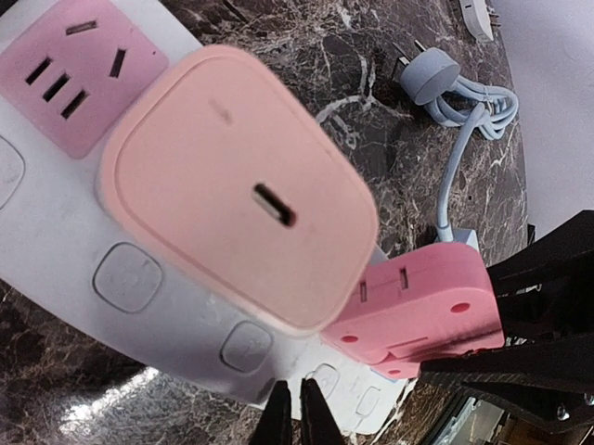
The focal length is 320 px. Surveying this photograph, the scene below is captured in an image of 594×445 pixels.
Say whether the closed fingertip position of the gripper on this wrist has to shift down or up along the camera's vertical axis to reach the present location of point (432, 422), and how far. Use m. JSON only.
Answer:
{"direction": "down", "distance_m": 0.164}

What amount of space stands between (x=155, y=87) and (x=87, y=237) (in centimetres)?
4.7

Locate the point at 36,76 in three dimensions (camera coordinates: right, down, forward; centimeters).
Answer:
(-5.6, -3.2, 5.0)

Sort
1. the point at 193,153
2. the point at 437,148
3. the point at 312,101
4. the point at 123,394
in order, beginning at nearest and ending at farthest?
1. the point at 193,153
2. the point at 123,394
3. the point at 312,101
4. the point at 437,148

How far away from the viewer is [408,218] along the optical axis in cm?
19.1

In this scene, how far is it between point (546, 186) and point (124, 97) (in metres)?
0.655

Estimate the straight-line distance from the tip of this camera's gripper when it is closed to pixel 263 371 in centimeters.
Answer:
1.3

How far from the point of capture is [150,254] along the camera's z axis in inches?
2.81

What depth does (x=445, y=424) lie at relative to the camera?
0.310 meters

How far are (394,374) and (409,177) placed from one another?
4.69 inches

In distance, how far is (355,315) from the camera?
88 millimetres

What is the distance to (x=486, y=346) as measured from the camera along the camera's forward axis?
96 mm

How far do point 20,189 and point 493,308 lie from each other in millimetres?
124

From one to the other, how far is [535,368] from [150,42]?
14.1 cm

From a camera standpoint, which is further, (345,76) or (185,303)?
(345,76)

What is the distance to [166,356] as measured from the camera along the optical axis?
0.075 metres

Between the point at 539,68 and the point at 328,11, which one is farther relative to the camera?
the point at 539,68

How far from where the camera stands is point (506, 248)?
14.26 inches

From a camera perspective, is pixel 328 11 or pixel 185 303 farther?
pixel 328 11

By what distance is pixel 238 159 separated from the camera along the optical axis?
37mm

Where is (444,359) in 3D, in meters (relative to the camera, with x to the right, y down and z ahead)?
(0.053, 0.046, 0.093)

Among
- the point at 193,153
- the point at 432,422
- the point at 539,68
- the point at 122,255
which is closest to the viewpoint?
the point at 193,153

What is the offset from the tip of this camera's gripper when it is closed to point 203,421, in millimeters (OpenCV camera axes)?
(-39, 31, 23)

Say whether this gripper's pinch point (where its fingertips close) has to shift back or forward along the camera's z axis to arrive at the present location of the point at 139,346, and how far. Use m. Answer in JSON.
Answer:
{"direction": "back", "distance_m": 0.022}

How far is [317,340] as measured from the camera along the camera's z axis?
0.353ft

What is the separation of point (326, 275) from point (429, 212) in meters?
0.185

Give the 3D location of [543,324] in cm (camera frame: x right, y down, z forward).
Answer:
(11.7, 4.6, 10.9)
